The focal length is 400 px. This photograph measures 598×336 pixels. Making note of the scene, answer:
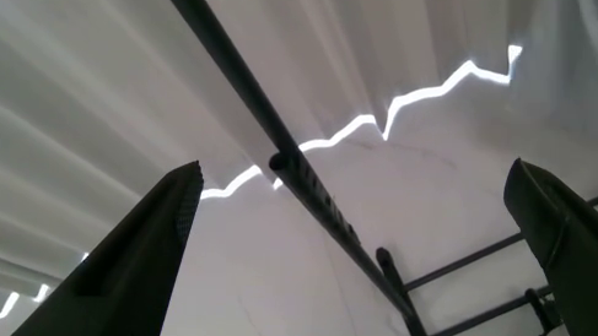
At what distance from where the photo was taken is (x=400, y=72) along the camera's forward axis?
1273mm

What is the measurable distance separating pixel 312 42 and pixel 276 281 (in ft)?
2.305

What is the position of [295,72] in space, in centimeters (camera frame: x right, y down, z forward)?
(-0.9, -27.7, 118.0)

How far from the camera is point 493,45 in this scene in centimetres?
120.6

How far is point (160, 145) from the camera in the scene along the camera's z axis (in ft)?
4.154

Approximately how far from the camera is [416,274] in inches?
41.02

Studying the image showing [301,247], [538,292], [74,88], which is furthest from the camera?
[301,247]

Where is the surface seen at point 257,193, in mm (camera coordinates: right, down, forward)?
(-143, 89, 1397)

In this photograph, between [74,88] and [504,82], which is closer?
[74,88]

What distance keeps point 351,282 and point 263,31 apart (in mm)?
720

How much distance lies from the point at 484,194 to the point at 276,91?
0.669 metres

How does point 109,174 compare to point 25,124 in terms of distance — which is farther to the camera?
point 109,174

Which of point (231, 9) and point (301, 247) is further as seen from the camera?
point (301, 247)

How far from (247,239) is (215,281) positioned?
165mm

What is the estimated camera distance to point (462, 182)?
3.696 ft

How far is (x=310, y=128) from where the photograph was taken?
4.454 ft

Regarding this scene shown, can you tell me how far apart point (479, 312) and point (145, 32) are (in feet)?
3.412

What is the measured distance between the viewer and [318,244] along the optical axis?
1.205 meters

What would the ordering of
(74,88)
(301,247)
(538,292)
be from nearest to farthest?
(538,292), (74,88), (301,247)

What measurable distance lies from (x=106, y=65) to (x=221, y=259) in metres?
0.665

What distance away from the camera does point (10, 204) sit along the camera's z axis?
122.8 cm

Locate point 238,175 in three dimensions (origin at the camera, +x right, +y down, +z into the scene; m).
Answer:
(-0.211, 0.030, 1.430)

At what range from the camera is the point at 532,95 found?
3.867 feet
